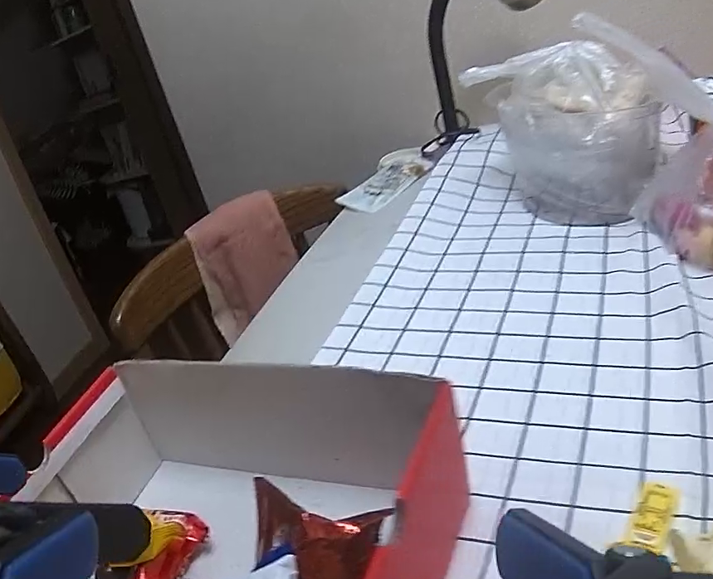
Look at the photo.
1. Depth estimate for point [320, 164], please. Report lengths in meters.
1.24
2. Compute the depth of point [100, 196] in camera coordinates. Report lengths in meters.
3.34
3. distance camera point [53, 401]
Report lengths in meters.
1.94
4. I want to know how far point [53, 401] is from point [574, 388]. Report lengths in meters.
1.94
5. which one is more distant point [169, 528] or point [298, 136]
point [298, 136]
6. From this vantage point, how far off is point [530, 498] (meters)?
0.39
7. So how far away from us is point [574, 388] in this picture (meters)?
0.48
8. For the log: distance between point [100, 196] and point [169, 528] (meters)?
3.33
